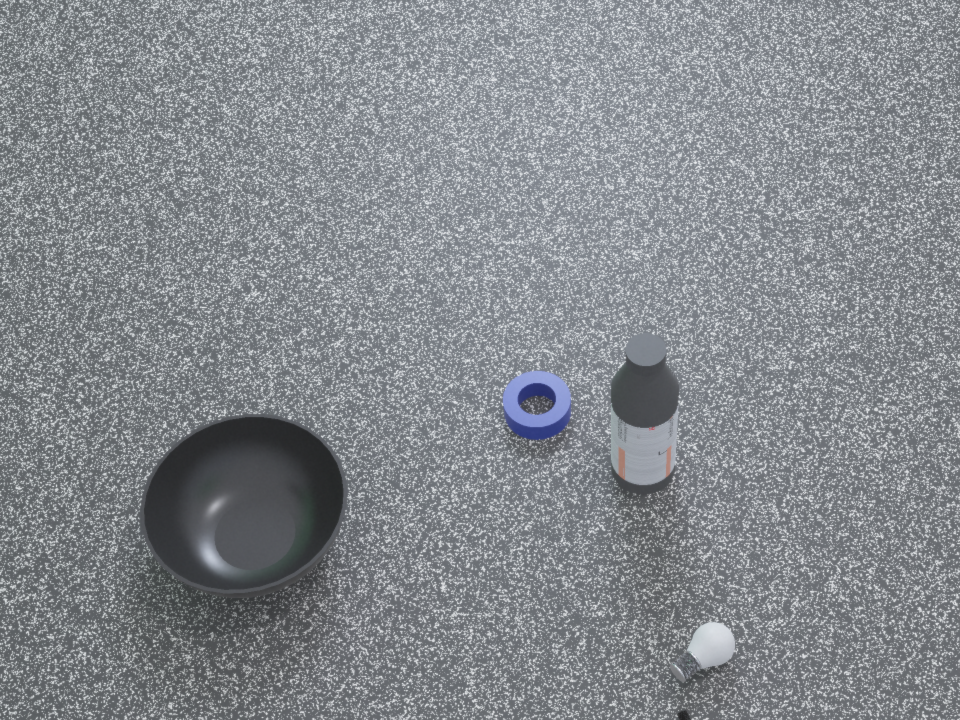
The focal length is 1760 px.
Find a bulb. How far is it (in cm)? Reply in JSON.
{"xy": [705, 650], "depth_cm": 130.6}
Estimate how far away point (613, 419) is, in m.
1.36
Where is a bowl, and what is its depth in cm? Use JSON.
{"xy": [244, 505], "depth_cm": 143.1}
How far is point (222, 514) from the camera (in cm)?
142.7
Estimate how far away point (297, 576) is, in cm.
133.6
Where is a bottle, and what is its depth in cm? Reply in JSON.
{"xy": [644, 417], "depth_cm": 132.7}
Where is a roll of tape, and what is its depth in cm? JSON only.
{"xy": [537, 388], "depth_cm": 147.1}
